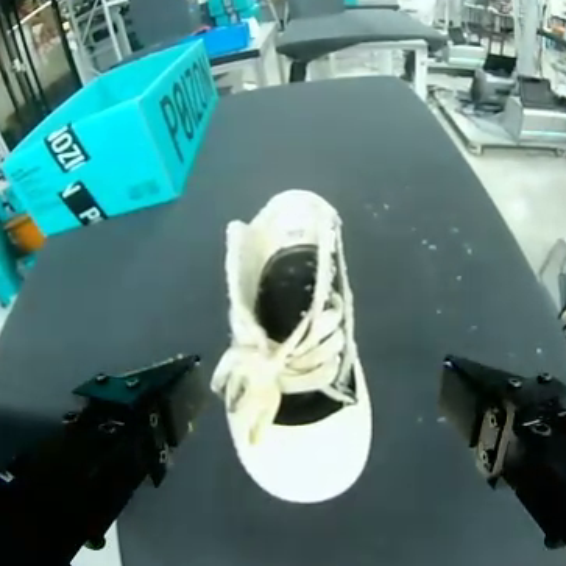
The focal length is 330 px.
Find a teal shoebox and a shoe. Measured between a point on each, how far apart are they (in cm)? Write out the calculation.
Teal shoebox: pixel (113, 153), depth: about 35.2 cm
Shoe: pixel (289, 382), depth: about 16.9 cm
Offset across the image: about 31.8 cm
Depth offset = 35.2 - 16.9 = 18.3 cm
Total distance = sqrt(offset across the image^2 + depth offset^2) = sqrt(31.8^2 + 18.3^2) = 36.7 cm
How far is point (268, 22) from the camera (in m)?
1.874
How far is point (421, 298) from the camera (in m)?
0.281
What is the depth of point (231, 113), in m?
0.615
